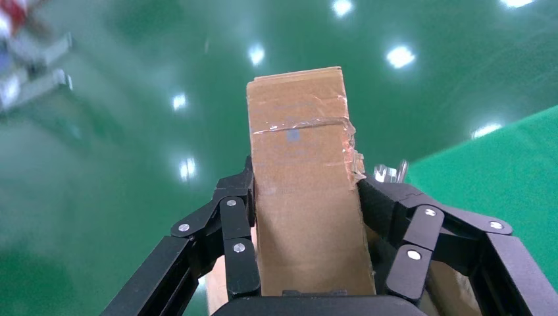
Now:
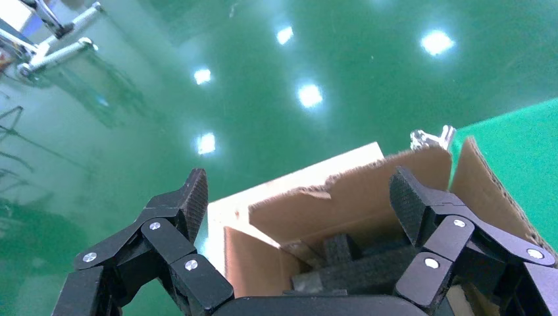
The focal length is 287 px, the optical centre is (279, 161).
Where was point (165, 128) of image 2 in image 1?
[142, 155]
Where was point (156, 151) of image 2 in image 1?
[135, 178]
